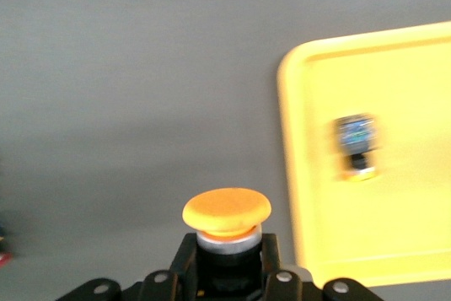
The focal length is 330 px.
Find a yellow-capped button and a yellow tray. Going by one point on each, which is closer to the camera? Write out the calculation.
Yellow-capped button: pixel (224, 212), depth ≈ 13.7 cm
Yellow tray: pixel (431, 218), depth ≈ 44.0 cm
Depths: 13.7 < 44.0
Answer: yellow-capped button
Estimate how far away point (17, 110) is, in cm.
40.7
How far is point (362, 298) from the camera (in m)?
0.103
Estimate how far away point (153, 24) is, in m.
0.369
